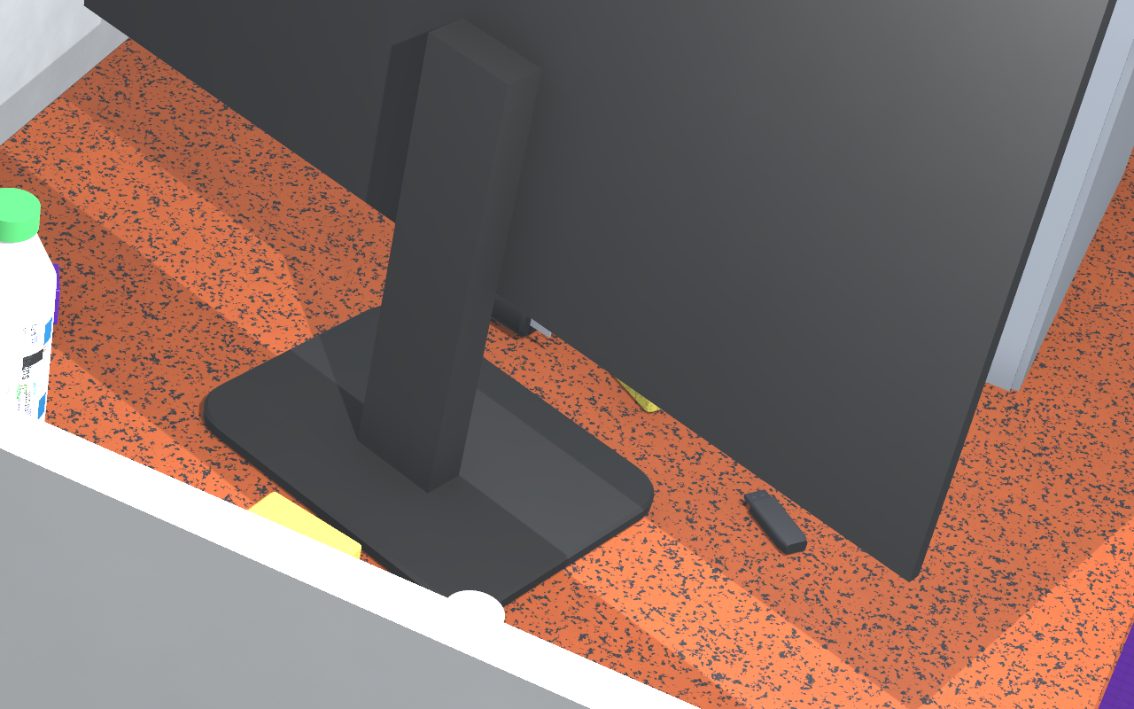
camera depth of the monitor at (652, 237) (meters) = 1.4
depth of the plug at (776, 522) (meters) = 1.6
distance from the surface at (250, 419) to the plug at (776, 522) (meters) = 0.3
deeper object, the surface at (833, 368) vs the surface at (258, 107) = surface at (258, 107)
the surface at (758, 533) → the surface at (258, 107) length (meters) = 0.4
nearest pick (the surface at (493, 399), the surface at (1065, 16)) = surface at (1065, 16)
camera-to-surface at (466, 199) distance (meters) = 1.5
